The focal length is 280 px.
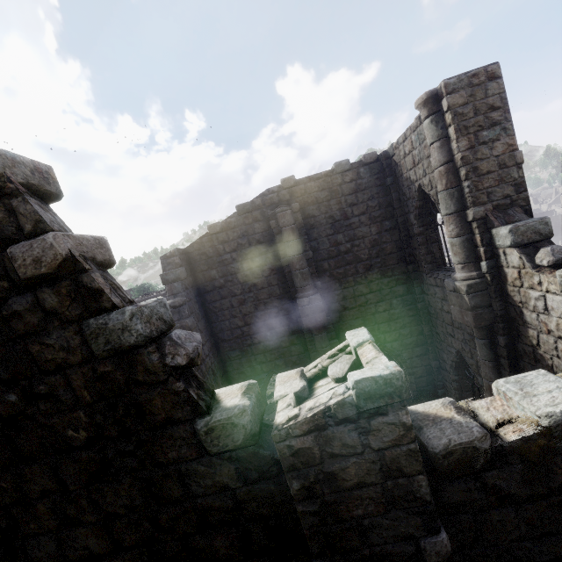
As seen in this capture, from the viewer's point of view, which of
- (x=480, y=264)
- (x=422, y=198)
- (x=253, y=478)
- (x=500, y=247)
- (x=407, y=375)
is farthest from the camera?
(x=407, y=375)

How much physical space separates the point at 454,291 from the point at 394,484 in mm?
6448

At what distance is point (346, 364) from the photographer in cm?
335

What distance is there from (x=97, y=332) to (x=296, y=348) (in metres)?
10.4

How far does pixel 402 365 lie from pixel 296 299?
5.72 metres

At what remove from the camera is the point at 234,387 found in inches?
145

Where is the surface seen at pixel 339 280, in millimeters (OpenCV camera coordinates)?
(2539, -19, 12219)

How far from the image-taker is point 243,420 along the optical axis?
3.05 metres

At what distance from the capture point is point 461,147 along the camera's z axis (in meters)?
6.61

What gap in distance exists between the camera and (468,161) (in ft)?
21.8

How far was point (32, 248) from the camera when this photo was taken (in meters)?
2.87

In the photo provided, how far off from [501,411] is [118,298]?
4652 millimetres

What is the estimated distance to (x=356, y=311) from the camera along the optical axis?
12328 mm

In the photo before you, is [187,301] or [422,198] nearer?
[422,198]

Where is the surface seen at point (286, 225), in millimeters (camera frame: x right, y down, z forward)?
(232, -2263, 11406)

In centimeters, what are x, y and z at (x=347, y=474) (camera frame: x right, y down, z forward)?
(64, 186, 270)

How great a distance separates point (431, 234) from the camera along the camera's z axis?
10.3 meters

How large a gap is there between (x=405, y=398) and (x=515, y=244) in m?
5.67

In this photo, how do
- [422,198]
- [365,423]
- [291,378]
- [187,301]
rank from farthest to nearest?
[187,301], [422,198], [291,378], [365,423]

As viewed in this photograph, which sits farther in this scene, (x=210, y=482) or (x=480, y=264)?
(x=480, y=264)

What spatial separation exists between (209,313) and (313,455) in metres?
10.6

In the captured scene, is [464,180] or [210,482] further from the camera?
[464,180]

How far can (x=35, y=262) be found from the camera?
289 centimetres
